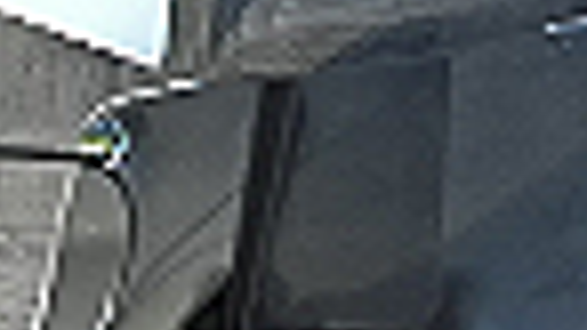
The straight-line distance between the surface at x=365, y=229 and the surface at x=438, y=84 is 14 cm.
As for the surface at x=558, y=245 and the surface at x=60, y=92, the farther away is the surface at x=60, y=92.
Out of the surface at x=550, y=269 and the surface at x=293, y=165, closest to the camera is the surface at x=550, y=269.
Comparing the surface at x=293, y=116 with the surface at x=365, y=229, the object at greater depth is the surface at x=293, y=116.
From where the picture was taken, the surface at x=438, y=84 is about 60 cm away.
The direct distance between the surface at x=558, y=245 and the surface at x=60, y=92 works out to 100 cm.
